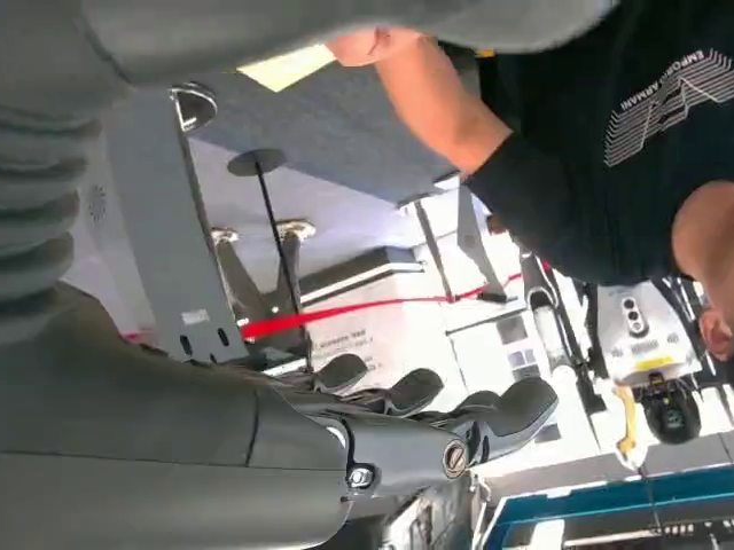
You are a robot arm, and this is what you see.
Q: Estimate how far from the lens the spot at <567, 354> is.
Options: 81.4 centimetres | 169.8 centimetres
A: 169.8 centimetres
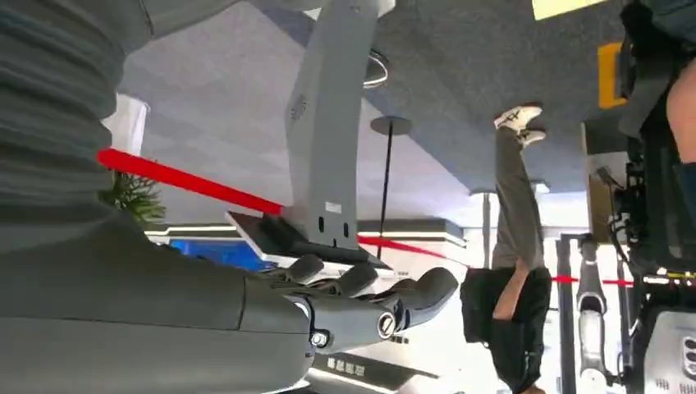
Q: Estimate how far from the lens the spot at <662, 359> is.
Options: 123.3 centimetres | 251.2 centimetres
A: 123.3 centimetres
